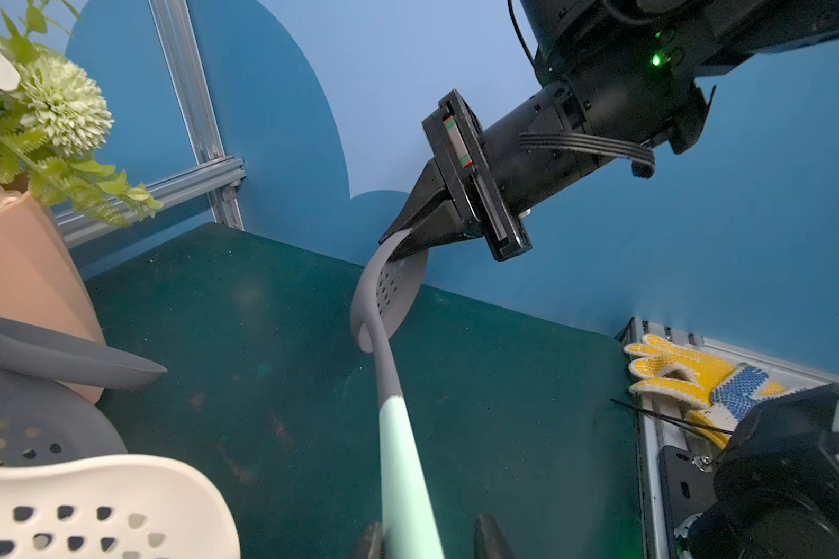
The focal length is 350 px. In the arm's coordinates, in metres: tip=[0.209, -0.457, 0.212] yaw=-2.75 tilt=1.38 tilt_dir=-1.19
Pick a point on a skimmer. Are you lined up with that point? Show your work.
Skimmer: pixel (396, 424)
Going straight down, the gripper lands at: (427, 525)
Gap right in the picture ≈ -0.010 m
Gap up in the picture ≈ 0.027 m
Picture right, in the arm's axes = (cos(yaw), sin(yaw)) = (cos(-2.75), sin(-2.75)) = (-0.924, -0.382)
Picture up, in the arm's axes = (-sin(yaw), cos(yaw)) = (0.382, -0.924)
Move = gap right * picture right + gap up * picture up = -0.010 * (-0.924, -0.382) + 0.027 * (0.382, -0.924) = (0.020, -0.021) m
New position = tip + move = (0.209, -0.457) + (0.020, -0.021) = (0.229, -0.478) m
Length of the move = sqrt(0.020^2 + (-0.021)^2) = 0.029 m
Lined up (within 0.02 m)? 0.029 >= 0.02, so no
